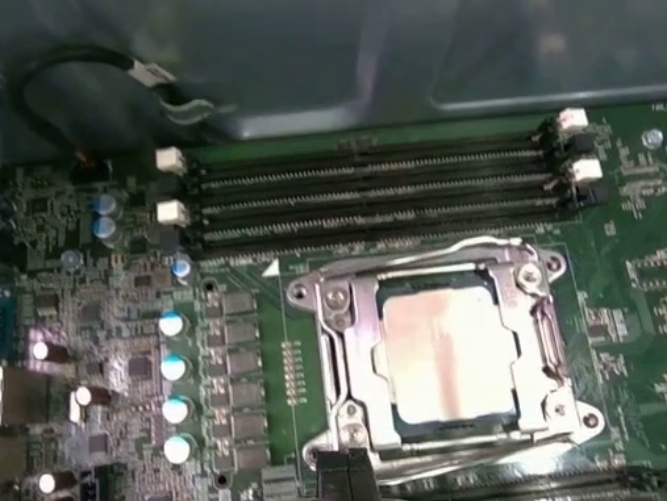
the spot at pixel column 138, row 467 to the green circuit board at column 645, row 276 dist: 19.3 cm.
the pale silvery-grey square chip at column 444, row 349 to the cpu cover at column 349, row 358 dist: 3.2 cm.
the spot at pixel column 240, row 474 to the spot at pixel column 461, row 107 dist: 15.7 cm.
